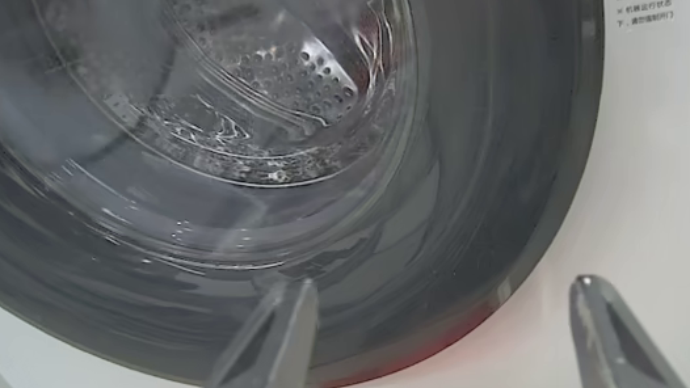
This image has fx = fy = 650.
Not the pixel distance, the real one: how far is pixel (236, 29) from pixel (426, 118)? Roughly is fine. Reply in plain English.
Best guess: 146 mm.
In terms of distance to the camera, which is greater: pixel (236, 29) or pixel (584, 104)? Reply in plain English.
Pixel (236, 29) is the more distant one.
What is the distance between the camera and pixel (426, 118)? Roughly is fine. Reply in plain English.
It's about 389 mm away.
